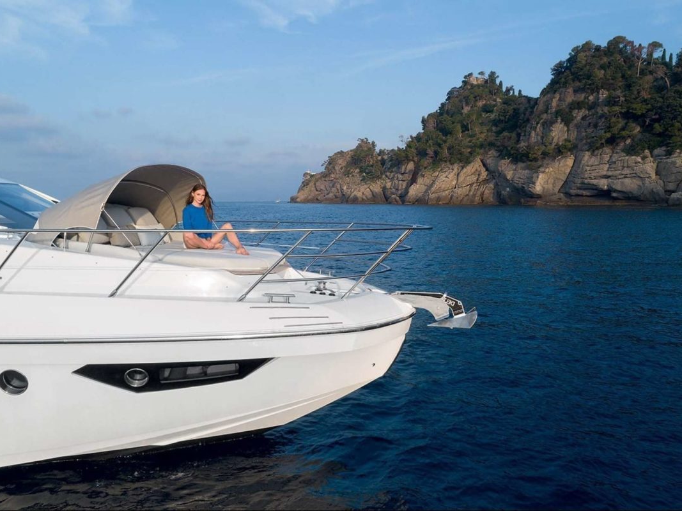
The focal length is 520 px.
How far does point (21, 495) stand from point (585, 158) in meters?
72.6

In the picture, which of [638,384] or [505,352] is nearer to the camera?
[638,384]

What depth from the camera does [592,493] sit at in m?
4.65

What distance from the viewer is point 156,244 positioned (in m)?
4.33

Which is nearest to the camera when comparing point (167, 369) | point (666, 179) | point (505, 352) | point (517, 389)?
point (167, 369)

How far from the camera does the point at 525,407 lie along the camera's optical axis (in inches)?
257

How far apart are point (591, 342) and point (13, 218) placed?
9116mm

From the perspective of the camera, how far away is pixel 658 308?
39.4 ft

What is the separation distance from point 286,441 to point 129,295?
7.97 ft

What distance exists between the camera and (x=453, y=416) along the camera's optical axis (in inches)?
249

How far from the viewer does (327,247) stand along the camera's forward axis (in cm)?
651

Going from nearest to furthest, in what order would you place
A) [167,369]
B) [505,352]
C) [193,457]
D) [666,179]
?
[167,369]
[193,457]
[505,352]
[666,179]

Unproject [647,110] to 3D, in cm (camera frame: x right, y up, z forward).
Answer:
(3832, 1808, 6538)

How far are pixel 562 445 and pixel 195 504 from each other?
376 centimetres

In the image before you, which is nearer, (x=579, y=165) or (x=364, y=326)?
(x=364, y=326)

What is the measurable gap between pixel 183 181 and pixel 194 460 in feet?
10.4

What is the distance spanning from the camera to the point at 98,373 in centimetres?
411

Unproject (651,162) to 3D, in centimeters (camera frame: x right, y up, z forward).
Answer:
(3567, 1070, 6022)

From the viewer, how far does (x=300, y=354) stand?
435 cm

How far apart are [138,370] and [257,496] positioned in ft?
5.02

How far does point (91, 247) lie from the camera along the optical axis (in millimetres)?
5016

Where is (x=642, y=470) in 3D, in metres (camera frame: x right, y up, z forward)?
(2.89, -2.07, 5.03)

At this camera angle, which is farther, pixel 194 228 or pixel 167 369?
pixel 194 228
